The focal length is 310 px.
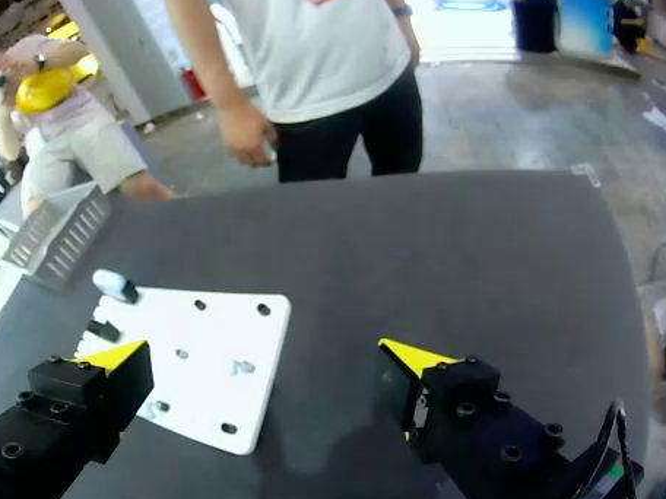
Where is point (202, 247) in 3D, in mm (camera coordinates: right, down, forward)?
(-174, -2, 388)

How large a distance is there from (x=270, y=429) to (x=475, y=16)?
402.3 centimetres

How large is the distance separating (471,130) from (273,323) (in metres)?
1.614

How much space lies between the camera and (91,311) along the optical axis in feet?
1.172

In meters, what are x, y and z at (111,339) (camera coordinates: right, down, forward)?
(-0.269, 0.117, 0.301)

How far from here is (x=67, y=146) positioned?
29.13 inches

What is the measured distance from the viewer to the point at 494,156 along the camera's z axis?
1316 mm

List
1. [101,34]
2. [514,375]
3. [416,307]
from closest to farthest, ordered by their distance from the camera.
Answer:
[514,375]
[416,307]
[101,34]

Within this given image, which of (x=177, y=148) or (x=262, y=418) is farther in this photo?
(x=177, y=148)

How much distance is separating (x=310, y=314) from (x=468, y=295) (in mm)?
149

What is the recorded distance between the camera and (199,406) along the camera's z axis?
0.799 ft

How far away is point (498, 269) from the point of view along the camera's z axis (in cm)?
26.6

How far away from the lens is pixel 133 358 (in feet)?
0.257

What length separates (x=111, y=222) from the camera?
0.504 metres

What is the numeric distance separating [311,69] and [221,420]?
1.738 feet

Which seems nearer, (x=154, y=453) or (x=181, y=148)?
(x=154, y=453)

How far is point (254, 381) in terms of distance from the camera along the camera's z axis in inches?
9.89

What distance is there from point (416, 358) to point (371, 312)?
186 millimetres

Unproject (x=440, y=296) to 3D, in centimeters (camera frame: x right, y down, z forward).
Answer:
(9.9, 4.3, 26.8)

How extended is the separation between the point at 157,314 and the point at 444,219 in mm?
350

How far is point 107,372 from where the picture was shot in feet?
0.205

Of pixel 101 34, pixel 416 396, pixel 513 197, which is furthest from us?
pixel 101 34

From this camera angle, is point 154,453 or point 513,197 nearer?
point 154,453
